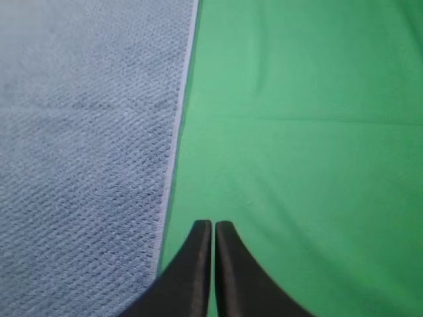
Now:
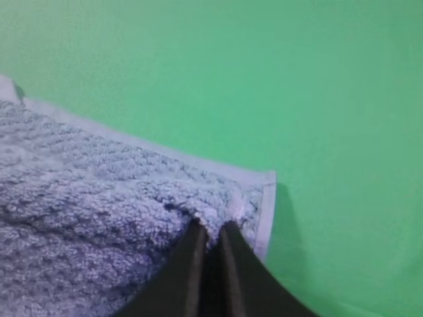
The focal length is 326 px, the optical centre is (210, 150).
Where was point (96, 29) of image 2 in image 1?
[79, 34]
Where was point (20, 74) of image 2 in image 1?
[46, 61]
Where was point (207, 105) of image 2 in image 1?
[138, 52]
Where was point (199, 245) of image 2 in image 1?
on the gripper
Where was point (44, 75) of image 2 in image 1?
[57, 59]
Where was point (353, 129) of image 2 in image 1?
[216, 43]
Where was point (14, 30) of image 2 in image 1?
[41, 45]
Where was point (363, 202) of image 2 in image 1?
[226, 74]
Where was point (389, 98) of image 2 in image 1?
[233, 26]
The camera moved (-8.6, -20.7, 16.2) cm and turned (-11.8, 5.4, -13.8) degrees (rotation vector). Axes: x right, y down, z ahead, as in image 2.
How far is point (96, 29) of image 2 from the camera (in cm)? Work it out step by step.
In image 1: (79, 34)
Lens distortion: small
Without the rotation = (79, 34) rotated by (11.8, -5.4, 13.8) degrees = (70, -94)
Shift in y = -94 - 29 = -123 px
Pixels from centre = -94 - 150 = -244 px
Depth = (focal length * move down - pixels from centre * move ahead) / shift = (326 * (-20.7) - (-244) * 16.2) / (-123) = (-6748.2 - (-3952.8)) / (-123) = -2795.4 / (-123) = 22.7 cm
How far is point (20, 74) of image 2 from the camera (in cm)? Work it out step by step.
In image 1: (46, 61)
Lens distortion: small
Without the rotation = (46, 61) rotated by (11.8, -5.4, 13.8) degrees = (26, -72)
Shift in y = -72 - 74 = -146 px
Pixels from centre = -72 - 150 = -222 px
Depth = (focal length * move down - pixels from centre * move ahead) / shift = (326 * (-20.7) - (-222) * 16.2) / (-146) = (-6748.2 - (-3596.4)) / (-146) = -3151.8 / (-146) = 21.6 cm
